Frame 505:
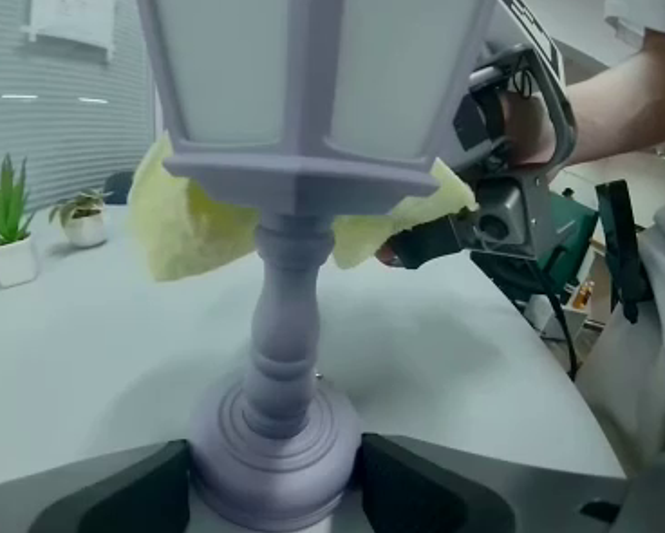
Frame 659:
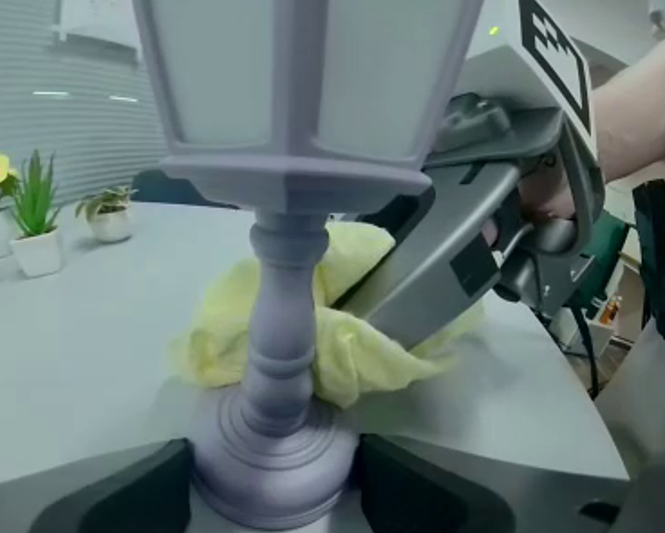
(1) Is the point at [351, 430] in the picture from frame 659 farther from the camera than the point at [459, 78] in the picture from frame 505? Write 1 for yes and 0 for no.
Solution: 1
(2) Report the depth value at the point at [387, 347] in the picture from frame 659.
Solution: 8.6 cm
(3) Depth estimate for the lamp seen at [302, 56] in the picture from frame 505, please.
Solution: 3.3 cm
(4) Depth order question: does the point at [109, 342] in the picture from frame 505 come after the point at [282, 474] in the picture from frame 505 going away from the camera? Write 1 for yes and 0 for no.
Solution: 1
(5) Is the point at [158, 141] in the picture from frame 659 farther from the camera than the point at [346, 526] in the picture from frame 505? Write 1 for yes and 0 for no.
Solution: 1
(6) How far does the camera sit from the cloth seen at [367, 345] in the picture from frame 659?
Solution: 8.6 cm
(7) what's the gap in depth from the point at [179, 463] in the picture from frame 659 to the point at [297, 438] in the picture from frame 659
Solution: 2.4 cm
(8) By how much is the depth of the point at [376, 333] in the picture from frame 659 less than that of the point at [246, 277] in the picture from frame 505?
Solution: 17.3 cm
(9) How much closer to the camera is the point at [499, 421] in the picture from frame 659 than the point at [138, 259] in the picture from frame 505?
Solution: 12.9 cm
